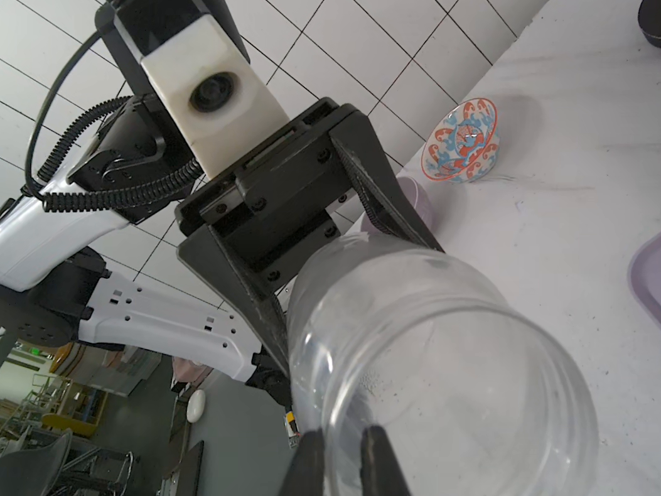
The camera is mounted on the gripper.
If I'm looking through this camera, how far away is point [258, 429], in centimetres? Around 73.4 cm.
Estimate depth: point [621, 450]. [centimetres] The depth is 32.5 cm.
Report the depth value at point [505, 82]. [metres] Estimated at 0.608 m.
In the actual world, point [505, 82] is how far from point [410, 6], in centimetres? Somewhere around 18.3 cm.
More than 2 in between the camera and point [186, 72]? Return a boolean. True
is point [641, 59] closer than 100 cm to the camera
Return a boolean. True
